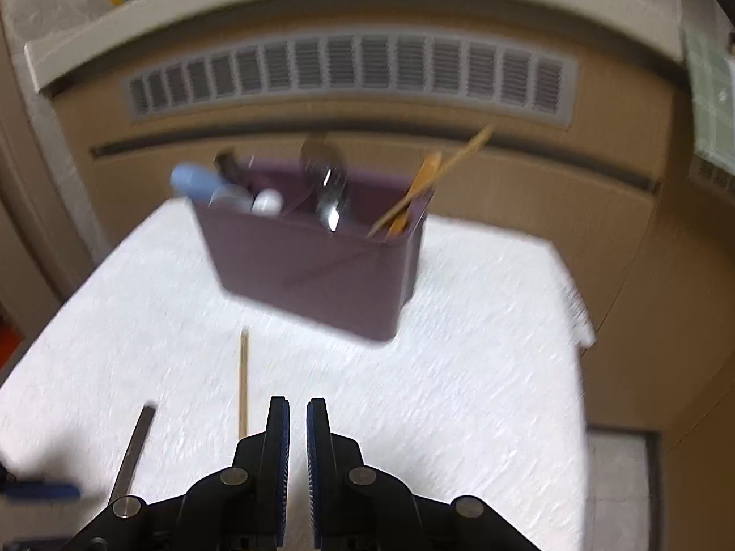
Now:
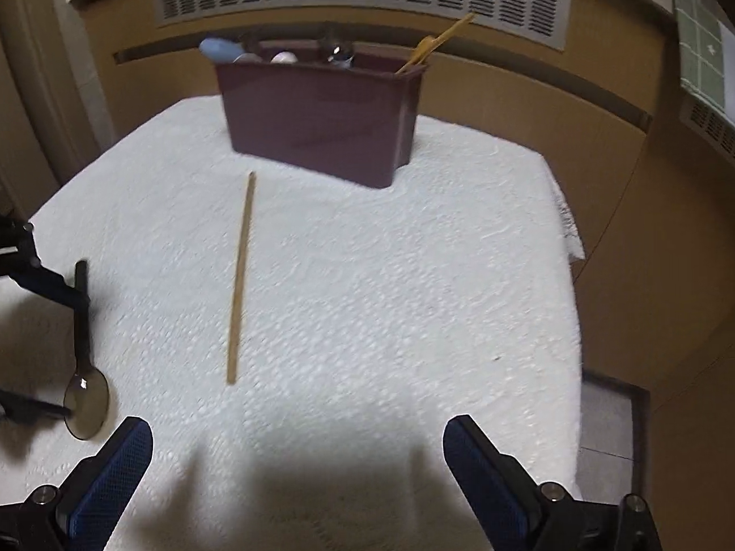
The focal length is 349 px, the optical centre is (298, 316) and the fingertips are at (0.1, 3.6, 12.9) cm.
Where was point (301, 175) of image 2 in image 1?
[297, 330]
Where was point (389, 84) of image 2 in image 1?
[387, 246]
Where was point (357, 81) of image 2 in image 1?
[351, 242]
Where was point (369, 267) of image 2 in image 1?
[376, 461]
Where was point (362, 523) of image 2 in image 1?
out of view
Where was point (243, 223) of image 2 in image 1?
[240, 407]
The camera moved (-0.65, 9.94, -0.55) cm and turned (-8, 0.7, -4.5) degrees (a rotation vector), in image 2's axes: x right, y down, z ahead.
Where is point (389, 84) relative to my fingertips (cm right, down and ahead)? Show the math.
In image 1: (387, 246)
Lens distortion: too large to triangulate
Depth ≈ 20.0 cm
Right of the camera ≈ 6.4 cm
Down from the camera ≈ -16.3 cm
Offset = (right, down, depth) - fingertips = (6.4, -16.3, 20.0) - (0.1, 3.6, 12.9) = (6.3, -19.9, 7.1) cm
Is that point where the fingertips would close? no
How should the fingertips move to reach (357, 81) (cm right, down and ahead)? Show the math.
In image 1: (351, 242)
Lens distortion: too large to triangulate
Depth ≈ 20.6 cm
Right of the camera ≈ 4.3 cm
Down from the camera ≈ -16.8 cm
Offset = (right, down, depth) - fingertips = (4.3, -16.8, 20.6) - (0.1, 3.6, 12.9) = (4.2, -20.4, 7.7) cm
Is that point where the fingertips would close? no
